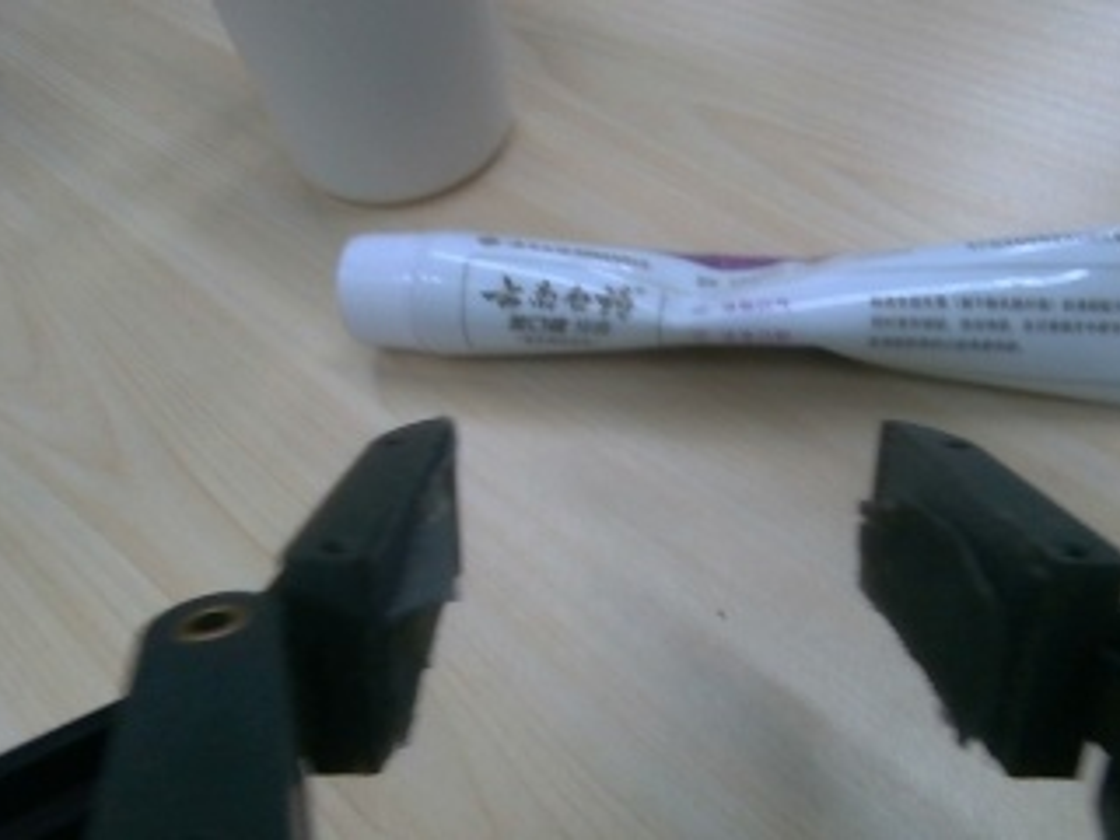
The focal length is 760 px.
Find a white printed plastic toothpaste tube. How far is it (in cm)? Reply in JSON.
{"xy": [1104, 316], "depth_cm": 15.4}
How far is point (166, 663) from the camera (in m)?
0.059
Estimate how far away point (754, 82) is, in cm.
24.9
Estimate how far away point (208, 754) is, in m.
0.051
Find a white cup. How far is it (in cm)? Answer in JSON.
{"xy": [376, 71], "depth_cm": 19.3}
